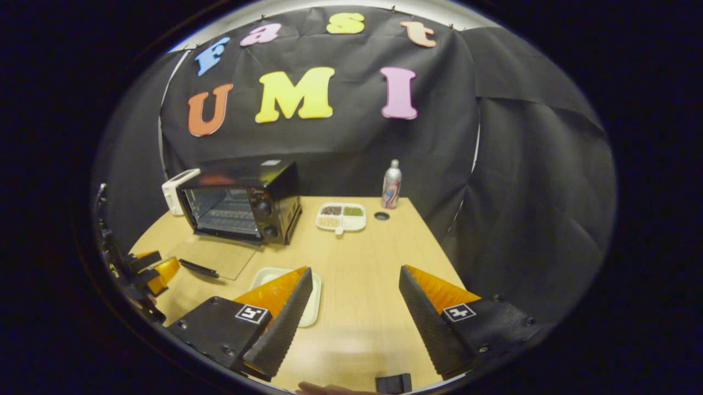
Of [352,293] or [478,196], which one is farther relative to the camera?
[478,196]

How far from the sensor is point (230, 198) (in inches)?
22.26

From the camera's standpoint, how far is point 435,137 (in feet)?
2.340

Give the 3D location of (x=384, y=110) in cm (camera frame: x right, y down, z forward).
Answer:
(13.1, -43.5, 65.3)

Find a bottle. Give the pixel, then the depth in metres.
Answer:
(391,185), 0.598 metres

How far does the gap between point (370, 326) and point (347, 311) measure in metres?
0.056

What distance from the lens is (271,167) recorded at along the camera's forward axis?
46.4 cm

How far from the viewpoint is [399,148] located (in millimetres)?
737

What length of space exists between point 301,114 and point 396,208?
588 mm

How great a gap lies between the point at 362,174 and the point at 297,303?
72.7 centimetres

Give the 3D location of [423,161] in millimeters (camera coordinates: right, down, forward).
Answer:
(330, -213, 765)

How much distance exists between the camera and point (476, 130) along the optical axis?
2.238 ft

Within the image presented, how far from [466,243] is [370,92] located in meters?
0.966

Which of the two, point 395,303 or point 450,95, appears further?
point 450,95

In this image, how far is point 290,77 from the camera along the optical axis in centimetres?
55.2

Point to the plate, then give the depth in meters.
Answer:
[315, 304], 0.276 meters

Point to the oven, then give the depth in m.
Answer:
(241,203), 0.545 m

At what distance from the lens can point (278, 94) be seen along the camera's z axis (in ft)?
1.917

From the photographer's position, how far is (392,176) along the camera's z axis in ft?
1.913

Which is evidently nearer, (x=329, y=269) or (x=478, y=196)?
(x=329, y=269)
